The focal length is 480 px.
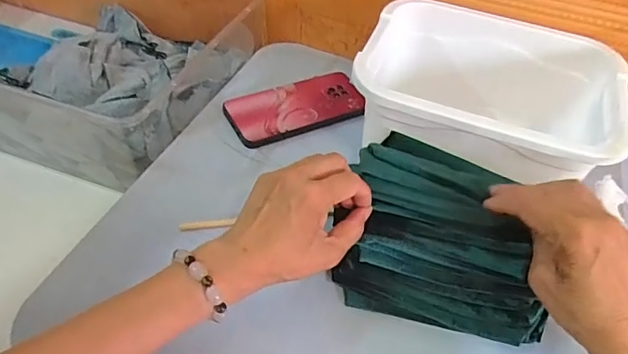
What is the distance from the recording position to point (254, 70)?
627mm

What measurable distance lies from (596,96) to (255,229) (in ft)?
1.24

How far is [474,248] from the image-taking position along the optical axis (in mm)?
376

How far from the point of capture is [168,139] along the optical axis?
52.9 cm

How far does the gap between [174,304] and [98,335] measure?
0.161 ft

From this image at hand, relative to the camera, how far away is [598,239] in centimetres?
29.7

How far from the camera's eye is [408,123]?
44.1 cm

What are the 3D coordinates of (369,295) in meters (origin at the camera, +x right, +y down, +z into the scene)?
(0.048, 0.101, 0.407)

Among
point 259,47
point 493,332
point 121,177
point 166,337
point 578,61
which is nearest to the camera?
point 166,337

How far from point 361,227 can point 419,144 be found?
0.356 ft

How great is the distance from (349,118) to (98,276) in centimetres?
30.9

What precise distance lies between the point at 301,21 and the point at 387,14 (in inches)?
6.68

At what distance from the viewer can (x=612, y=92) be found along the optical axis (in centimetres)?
45.3

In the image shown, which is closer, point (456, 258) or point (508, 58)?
point (456, 258)

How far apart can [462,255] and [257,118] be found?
274 mm

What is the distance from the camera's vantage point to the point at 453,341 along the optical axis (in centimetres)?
40.4

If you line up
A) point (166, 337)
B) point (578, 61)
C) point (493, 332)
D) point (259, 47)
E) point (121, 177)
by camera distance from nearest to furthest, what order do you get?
1. point (166, 337)
2. point (493, 332)
3. point (578, 61)
4. point (121, 177)
5. point (259, 47)

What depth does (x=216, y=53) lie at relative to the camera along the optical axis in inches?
26.93

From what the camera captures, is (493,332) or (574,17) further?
(574,17)

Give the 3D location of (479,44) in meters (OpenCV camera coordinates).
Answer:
(0.183, -0.147, 0.529)

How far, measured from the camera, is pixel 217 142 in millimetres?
527

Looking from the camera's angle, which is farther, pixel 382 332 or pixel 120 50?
pixel 120 50

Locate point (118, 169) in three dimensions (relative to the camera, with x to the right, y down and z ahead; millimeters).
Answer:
(-215, -8, 546)
